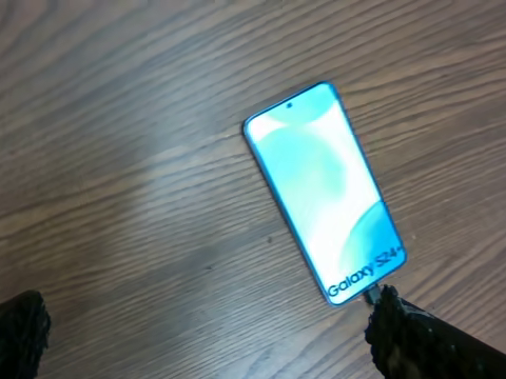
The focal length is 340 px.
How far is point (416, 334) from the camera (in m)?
0.078
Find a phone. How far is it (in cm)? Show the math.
Pixel: (300, 136)
Edge pixels: (284, 100), (373, 284)
Span in pixels = √((373 - 284)² + (284 - 100)²) = 204 px
True span ≈ 15.5 cm
Depth = focal length × true span / span in pixels = 340 × 15.5 / 204 = 25.8 cm
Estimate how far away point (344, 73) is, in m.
0.257
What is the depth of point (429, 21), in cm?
27.0
